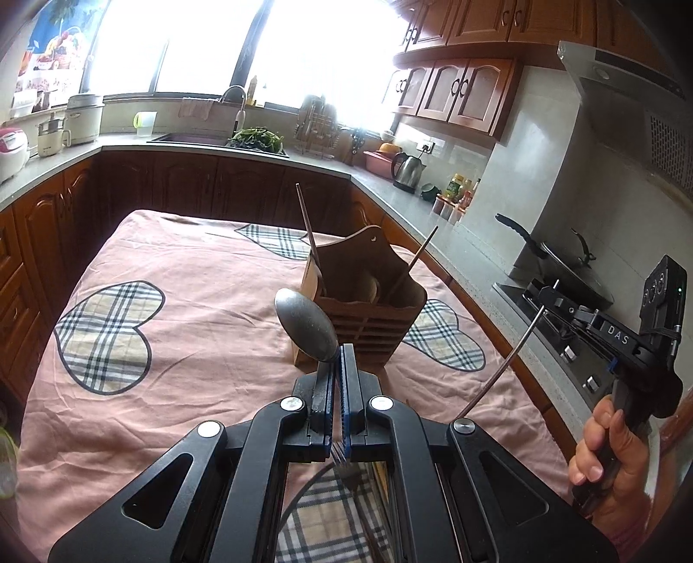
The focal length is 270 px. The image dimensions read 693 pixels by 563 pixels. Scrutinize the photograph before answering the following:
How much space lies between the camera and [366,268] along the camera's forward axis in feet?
1.145

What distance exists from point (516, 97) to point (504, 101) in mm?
81

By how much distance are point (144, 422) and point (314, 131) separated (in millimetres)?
1737

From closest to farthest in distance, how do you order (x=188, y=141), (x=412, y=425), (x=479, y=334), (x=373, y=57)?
(x=412, y=425), (x=479, y=334), (x=188, y=141), (x=373, y=57)

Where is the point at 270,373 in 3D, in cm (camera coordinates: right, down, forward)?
(-8.0, 11.2, 31.8)

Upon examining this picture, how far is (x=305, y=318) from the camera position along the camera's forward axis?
0.108 meters

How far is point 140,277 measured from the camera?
36.2cm

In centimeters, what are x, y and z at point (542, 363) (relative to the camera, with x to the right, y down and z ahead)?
(44.9, 16.9, 42.4)

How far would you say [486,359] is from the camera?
46.3 centimetres

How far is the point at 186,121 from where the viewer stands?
1343 mm

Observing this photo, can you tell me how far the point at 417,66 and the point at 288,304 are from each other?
73.69 inches

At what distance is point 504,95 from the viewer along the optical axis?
71.8 centimetres

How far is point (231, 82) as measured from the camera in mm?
1431

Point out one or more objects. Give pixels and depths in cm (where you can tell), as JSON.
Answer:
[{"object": "metal spoon", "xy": [306, 325], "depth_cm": 10.7}, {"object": "kettle", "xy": [409, 171], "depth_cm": 148.1}, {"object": "pink cloth", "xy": [195, 269], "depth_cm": 43.2}, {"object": "wok", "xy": [563, 269]}, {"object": "brown wooden utensil holder", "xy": [368, 299], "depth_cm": 31.3}]

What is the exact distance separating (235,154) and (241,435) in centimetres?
136.7

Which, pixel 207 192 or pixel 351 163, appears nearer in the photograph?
pixel 207 192

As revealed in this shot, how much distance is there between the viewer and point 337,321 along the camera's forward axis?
310 mm

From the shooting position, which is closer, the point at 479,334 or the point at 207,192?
the point at 479,334
